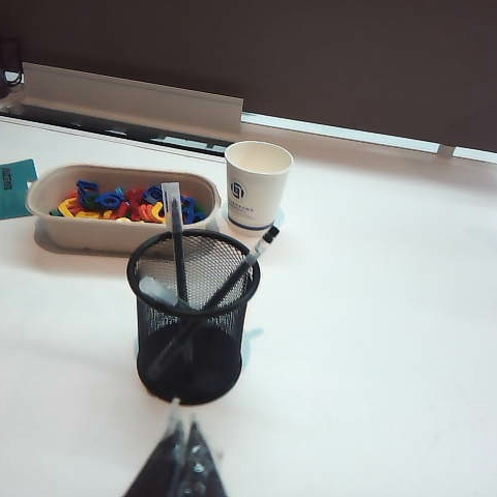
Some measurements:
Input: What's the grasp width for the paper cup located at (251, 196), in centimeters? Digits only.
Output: 5.9
